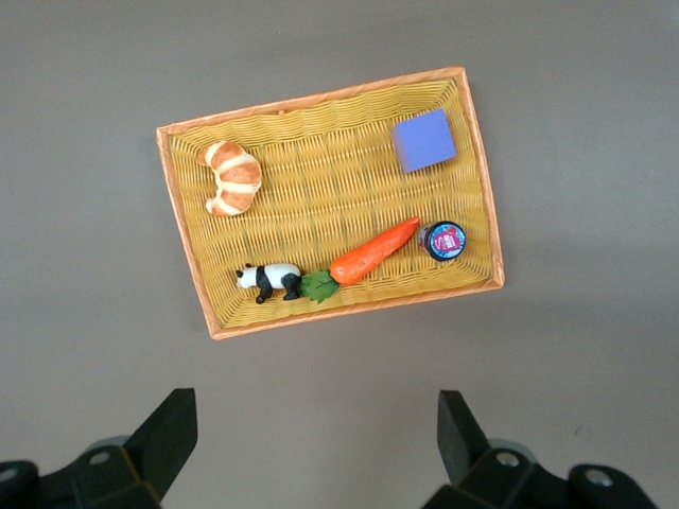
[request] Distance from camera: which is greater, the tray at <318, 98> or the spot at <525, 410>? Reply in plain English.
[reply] My answer is the spot at <525, 410>.
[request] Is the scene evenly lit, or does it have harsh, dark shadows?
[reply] The scene is fairly evenly lit, with only soft shadows.
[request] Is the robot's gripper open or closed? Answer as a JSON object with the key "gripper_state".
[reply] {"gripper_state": "open"}
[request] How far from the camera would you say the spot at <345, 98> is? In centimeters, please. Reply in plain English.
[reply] 51.3 centimetres or so.
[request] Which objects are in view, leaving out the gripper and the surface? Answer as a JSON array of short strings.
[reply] ["woven basket", "croissant", "blue block", "carrot", "panda figurine", "small round jar-like container"]
